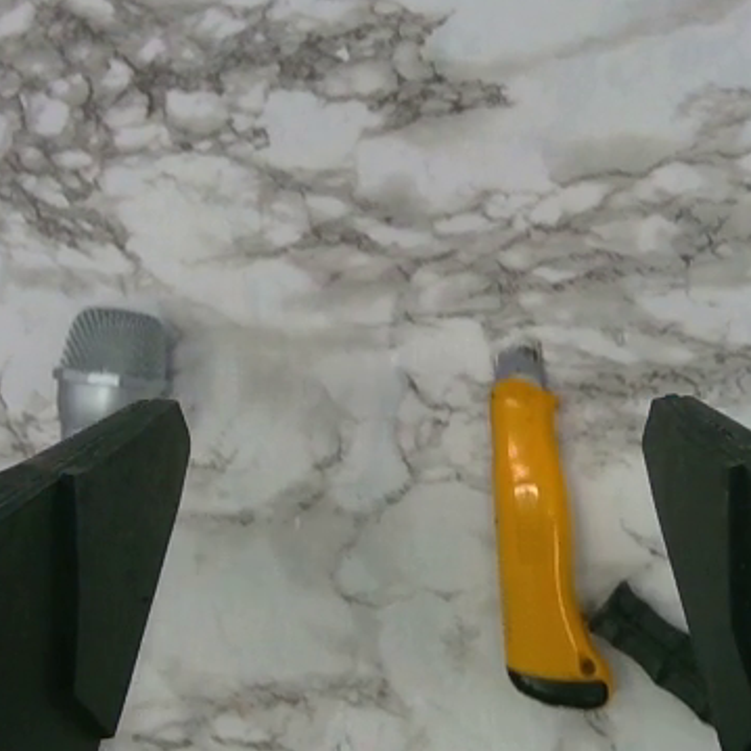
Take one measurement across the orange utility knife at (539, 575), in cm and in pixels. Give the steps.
Actual size ≈ 13.5 cm
Edge pixels: (496, 361), (566, 706)
Apparent size = sqrt((566 - 496)^2 + (706 - 361)^2) = 352 px
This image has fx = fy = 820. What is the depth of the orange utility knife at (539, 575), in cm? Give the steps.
Distance = focal length * actual size / apparent size = 820 * 13.5 / 352 = 31.4 cm
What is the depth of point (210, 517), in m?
0.378
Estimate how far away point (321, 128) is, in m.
0.401
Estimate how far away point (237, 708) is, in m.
0.358
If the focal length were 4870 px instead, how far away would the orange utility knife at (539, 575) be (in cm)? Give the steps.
Distance = focal length * actual size / apparent size = 4870 * 13.5 / 352 = 186.8 cm
